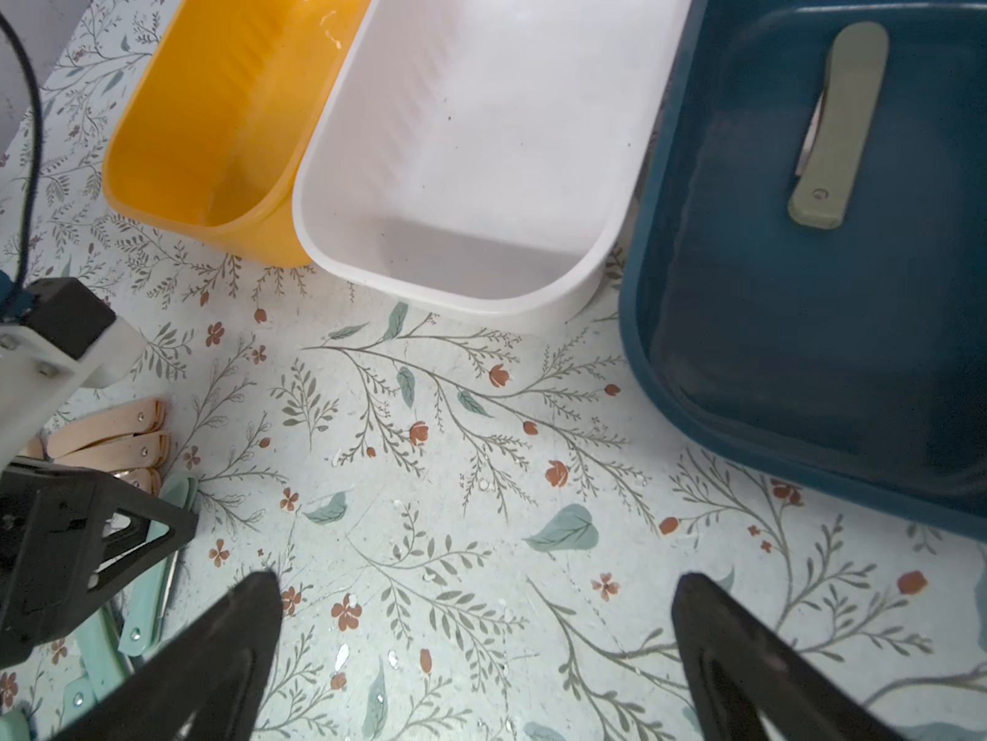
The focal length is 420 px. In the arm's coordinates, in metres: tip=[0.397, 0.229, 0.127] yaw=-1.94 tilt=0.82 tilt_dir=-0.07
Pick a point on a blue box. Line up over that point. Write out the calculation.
Blue box: pixel (850, 385)
Where the gripper would land: (550, 552)
Offset right in the image ~ 0.130 m
Offset up in the image ~ 0.065 m
Image right, in the arm's axes = (cos(yaw), sin(yaw)) = (cos(-1.94), sin(-1.94)) = (-0.361, -0.933)
Image up, in the arm's axes = (-sin(yaw), cos(yaw)) = (0.933, -0.361)
Move = offset right * image right + offset up * image up = 0.130 * (-0.361, -0.933) + 0.065 * (0.933, -0.361) = (0.014, -0.145) m
New position = tip + move = (0.397, 0.229) + (0.014, -0.145) = (0.411, 0.084) m
Distance to move = sqrt(0.014**2 + (-0.145)**2) = 0.146 m
Lined up before the move (within 0.02 m)? 0.146 >= 0.02, so no
